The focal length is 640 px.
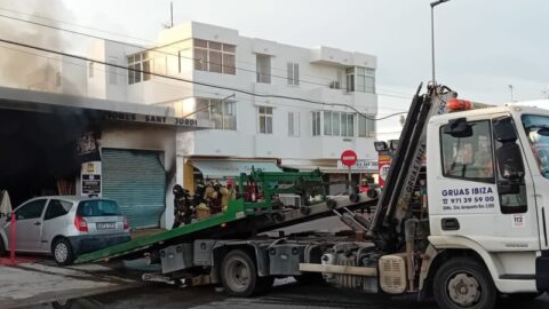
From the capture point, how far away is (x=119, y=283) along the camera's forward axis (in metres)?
11.3

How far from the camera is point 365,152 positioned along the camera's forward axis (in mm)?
44791

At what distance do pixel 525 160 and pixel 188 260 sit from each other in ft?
18.3

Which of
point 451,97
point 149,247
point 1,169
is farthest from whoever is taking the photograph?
point 1,169

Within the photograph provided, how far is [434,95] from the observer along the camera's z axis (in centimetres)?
790

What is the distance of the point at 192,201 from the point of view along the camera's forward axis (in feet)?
40.2

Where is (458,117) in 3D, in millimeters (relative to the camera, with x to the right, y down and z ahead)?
(2046, -413, 7186)

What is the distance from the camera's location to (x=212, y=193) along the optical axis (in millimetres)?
11769

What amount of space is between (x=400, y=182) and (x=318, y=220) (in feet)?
8.95

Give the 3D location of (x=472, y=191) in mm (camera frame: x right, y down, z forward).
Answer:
(2161, 406, 6994)

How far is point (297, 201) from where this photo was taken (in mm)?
9498

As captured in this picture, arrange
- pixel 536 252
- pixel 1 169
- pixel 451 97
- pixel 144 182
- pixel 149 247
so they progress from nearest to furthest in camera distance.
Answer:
pixel 536 252
pixel 451 97
pixel 149 247
pixel 1 169
pixel 144 182

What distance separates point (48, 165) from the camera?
1844cm

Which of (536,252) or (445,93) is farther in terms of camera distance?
(445,93)

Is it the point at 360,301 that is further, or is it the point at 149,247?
the point at 149,247

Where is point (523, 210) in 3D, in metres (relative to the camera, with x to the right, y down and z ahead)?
(2.56, 0.57, 6.61)

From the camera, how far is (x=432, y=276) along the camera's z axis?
24.3 ft

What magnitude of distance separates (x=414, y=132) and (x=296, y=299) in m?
3.00

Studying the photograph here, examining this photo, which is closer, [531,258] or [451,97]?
[531,258]

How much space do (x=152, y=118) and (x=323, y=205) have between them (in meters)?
11.3

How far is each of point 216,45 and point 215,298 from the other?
29454mm

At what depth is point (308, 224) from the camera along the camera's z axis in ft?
40.5

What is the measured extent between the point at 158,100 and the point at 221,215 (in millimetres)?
28973
